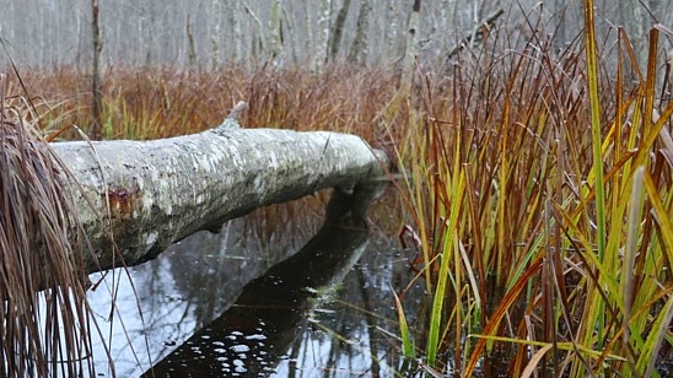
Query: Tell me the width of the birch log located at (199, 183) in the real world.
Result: 0.26 meters
